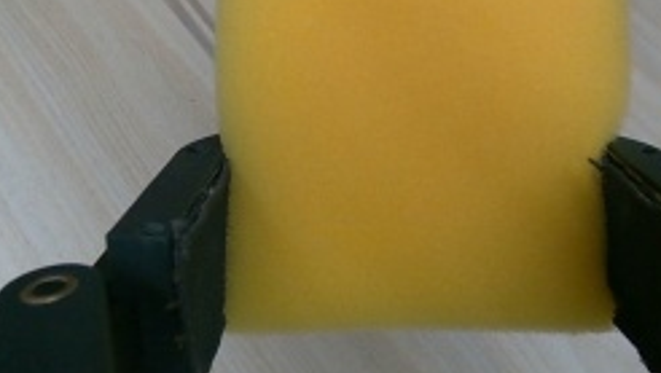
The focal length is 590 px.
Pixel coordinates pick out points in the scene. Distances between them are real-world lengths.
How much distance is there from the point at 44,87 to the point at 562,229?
214 mm

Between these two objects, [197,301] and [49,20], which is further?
[49,20]

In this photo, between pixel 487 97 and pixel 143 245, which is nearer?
pixel 143 245

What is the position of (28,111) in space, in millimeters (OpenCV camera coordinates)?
(-118, -30, 233)

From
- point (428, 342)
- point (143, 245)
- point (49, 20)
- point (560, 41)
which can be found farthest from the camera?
point (49, 20)

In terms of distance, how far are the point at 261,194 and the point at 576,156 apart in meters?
0.050

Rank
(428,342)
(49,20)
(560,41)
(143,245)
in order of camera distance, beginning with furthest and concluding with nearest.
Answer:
1. (49,20)
2. (428,342)
3. (560,41)
4. (143,245)

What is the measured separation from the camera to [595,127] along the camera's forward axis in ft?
0.296

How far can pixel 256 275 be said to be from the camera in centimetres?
9.5

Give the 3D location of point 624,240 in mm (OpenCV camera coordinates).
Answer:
(43, 8, 85)

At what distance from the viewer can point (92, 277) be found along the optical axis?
0.229 feet

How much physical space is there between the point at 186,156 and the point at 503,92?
0.168 ft

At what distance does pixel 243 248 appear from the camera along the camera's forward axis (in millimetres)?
95

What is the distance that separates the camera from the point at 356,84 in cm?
9.2

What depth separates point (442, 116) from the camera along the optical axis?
0.091 m

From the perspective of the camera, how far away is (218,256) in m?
0.089

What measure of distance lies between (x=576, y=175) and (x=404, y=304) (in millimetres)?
34

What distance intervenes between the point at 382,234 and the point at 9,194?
183mm

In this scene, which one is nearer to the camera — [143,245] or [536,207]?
[143,245]

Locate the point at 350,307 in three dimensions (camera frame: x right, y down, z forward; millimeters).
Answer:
(3, 19, 94)

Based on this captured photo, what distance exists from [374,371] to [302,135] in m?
0.142

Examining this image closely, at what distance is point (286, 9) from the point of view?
0.092 metres

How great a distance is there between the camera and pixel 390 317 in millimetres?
94
